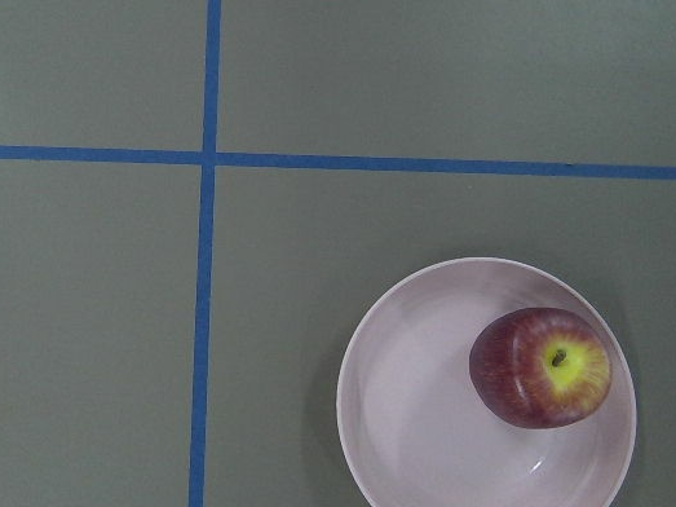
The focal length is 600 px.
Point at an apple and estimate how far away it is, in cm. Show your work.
Location: (539, 367)
Edge pixels: (480, 399), (598, 340)
Apparent size = √((598 − 480)² + (399 − 340)²) = 132 px
Real size ≈ 7.8 cm
Distance = focal length × real size / apparent size = 600 × 7.8 / 132 = 35.5 cm
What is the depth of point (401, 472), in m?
0.411
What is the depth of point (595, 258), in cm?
44.1
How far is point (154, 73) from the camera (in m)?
0.449
